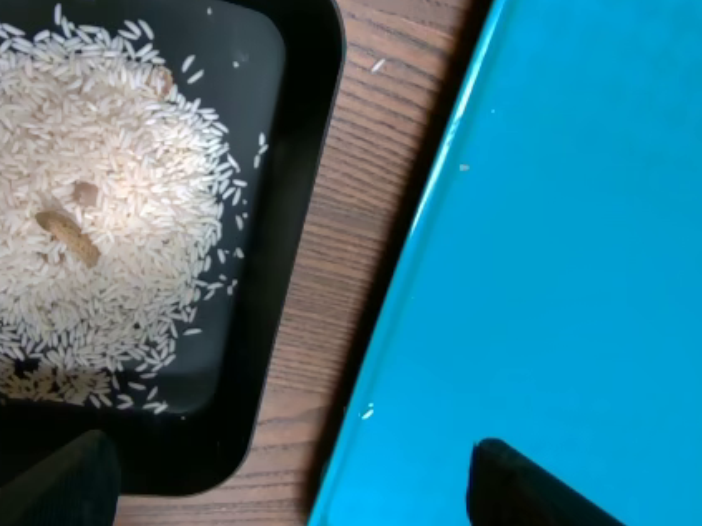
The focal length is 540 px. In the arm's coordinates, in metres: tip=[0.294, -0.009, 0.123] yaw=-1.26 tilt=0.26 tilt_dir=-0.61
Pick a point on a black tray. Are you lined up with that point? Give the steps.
Black tray: pixel (274, 299)
Where the gripper would land: (226, 258)
Offset right in the image ≈ 0.015 m
Offset up in the image ≈ -0.009 m
Image right, in the arm's axes = (cos(yaw), sin(yaw)) = (cos(-1.26), sin(-1.26)) = (0.306, -0.952)
Image up, in the arm's axes = (-sin(yaw), cos(yaw)) = (0.952, 0.306)
Move = offset right * image right + offset up * image up = 0.015 * (0.306, -0.952) + (-0.009) * (0.952, 0.306) = (-0.004, -0.017) m
New position = tip + move = (0.294, -0.009) + (-0.004, -0.017) = (0.290, -0.026) m
Length of the move = sqrt((-0.004)^2 + (-0.017)^2) = 0.017 m
Lined up (within 0.02 m)? 0.017 < 0.02, so yes
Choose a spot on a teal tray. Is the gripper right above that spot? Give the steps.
Teal tray: pixel (593, 218)
Where the gripper would land: (226, 258)
Offset right in the image ≈ 0.169 m
Offset up in the image ≈ 0.011 m
Image right, in the arm's axes = (cos(yaw), sin(yaw)) = (cos(-1.26), sin(-1.26)) = (0.306, -0.952)
Image up, in the arm's axes = (-sin(yaw), cos(yaw)) = (0.952, 0.306)
Move = offset right * image right + offset up * image up = 0.169 * (0.306, -0.952) + 0.011 * (0.952, 0.306) = (0.062, -0.158) m
New position = tip + move = (0.294, -0.009) + (0.062, -0.158) = (0.356, -0.167) m
Length of the move = sqrt(0.062^2 + (-0.158)^2) = 0.170 m
Lined up (within 0.02 m)? 0.170 >= 0.02, so no
